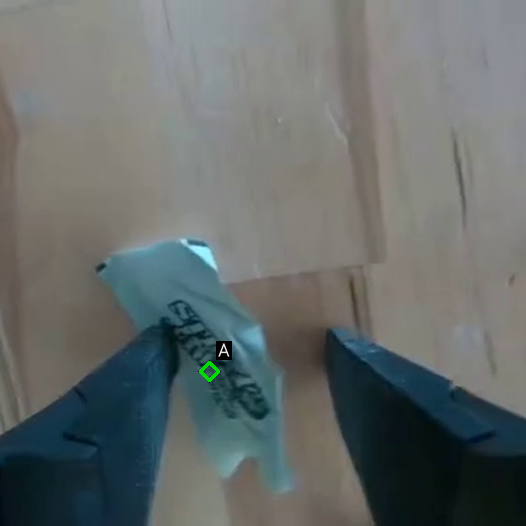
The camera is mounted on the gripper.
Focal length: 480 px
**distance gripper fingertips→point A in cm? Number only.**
1.6

